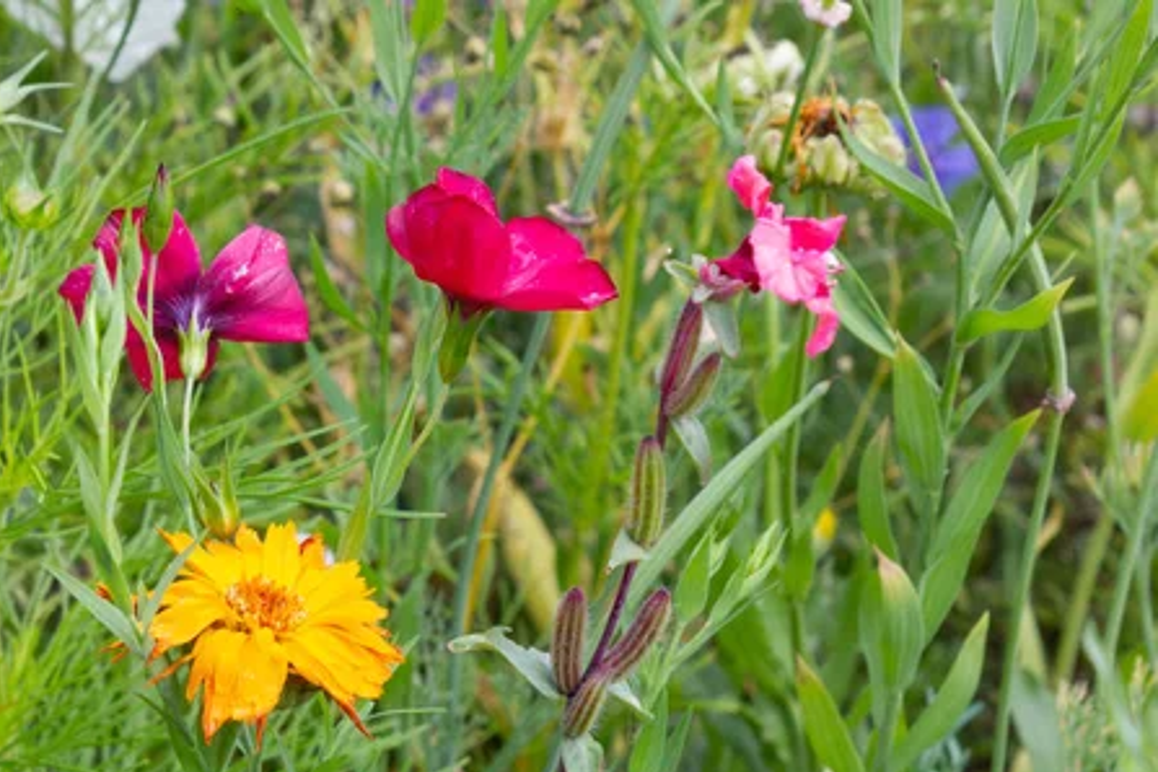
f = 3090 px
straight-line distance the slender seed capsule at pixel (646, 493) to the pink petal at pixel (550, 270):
3 cm
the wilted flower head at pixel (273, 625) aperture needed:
3 cm
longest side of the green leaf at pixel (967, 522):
4 cm
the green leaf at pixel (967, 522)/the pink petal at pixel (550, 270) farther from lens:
The green leaf
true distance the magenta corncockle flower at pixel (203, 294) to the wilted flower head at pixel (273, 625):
6 cm
